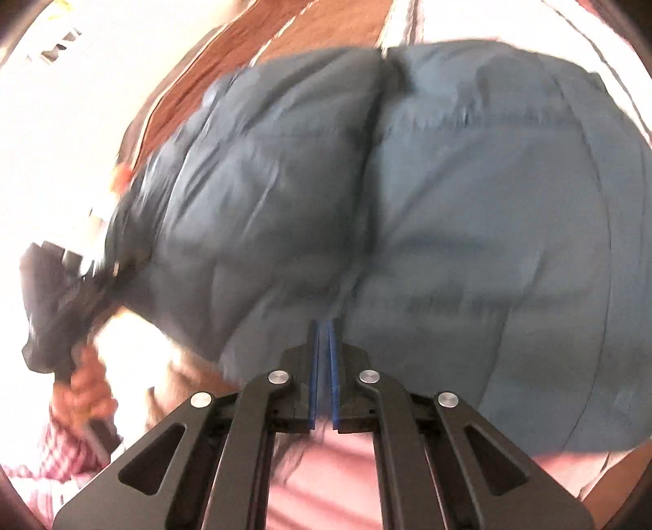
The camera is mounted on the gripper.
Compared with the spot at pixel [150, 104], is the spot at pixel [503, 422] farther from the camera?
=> No.
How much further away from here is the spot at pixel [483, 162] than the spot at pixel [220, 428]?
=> That's about 75 mm.
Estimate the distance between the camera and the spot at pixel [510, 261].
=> That's 120 mm.
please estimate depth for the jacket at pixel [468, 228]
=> It's 135 mm away.
